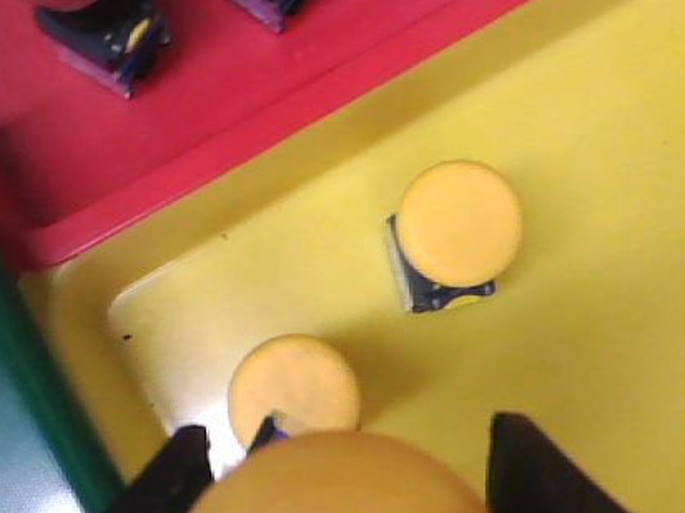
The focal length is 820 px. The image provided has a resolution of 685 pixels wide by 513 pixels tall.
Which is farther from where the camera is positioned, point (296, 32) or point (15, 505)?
point (296, 32)

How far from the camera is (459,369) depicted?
30.8 cm

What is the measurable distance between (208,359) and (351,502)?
0.740 ft

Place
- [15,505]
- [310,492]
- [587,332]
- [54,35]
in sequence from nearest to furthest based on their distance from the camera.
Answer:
1. [310,492]
2. [15,505]
3. [54,35]
4. [587,332]

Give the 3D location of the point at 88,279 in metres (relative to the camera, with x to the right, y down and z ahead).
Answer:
(-0.089, 0.008, 0.288)

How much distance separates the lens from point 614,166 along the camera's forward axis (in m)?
0.324

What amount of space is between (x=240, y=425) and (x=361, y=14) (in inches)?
7.24

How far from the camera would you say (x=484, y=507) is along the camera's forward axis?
8.9 centimetres

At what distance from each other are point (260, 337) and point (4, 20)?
0.531ft

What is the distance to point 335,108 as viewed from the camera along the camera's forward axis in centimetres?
29.4

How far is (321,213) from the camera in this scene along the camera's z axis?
31.7 cm

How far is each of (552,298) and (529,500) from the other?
0.229 m

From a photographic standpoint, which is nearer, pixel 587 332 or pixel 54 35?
pixel 54 35

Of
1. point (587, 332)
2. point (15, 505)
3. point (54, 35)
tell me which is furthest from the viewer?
point (587, 332)

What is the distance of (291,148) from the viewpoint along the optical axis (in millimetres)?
297

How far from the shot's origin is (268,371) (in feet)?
0.756

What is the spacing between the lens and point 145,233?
0.289m

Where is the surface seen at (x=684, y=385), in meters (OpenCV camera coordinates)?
(0.128, 0.049, 0.308)

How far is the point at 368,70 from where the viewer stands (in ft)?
0.975

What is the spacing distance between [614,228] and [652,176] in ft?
0.087

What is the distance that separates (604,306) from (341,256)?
10.2 centimetres

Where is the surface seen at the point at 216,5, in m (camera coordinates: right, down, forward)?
(-0.051, -0.101, 0.332)

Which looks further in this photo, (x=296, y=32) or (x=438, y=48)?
(x=296, y=32)
